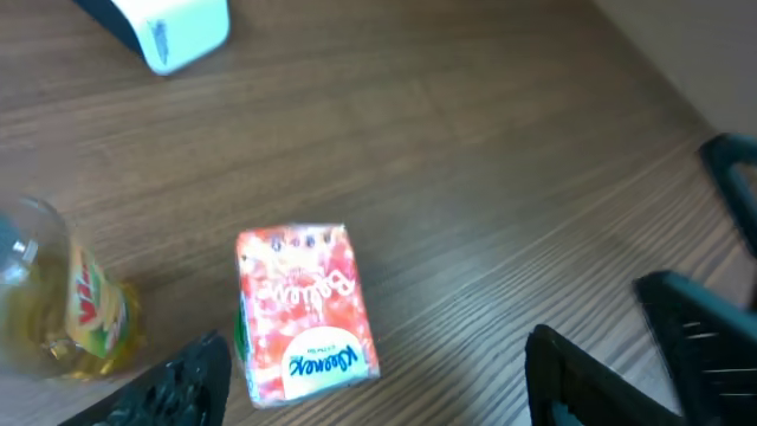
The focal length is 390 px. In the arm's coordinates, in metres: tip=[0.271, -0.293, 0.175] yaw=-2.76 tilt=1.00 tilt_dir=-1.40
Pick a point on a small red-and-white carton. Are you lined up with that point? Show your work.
Small red-and-white carton: at (305, 318)
Going straight down, the gripper lands at: (318, 381)
Error right in the picture ≈ -0.007 m
Error up in the picture ≈ 0.025 m
Picture right, in the arm's axes = (cos(yaw), sin(yaw)) = (cos(-2.76), sin(-2.76)) = (-0.928, -0.372)
Picture up, in the arm's axes = (-sin(yaw), cos(yaw)) = (0.372, -0.928)
Move = error right × picture right + error up × picture up = -0.007 × (-0.928, -0.372) + 0.025 × (0.372, -0.928) = (0.016, -0.021) m
Goal = tip + move = (0.271, -0.293) + (0.016, -0.021) = (0.287, -0.314) m
Distance to move = √(0.016² + (-0.021)²) = 0.026 m
Lined up (within 0.02 m)? 0.026 ≥ 0.02, so no
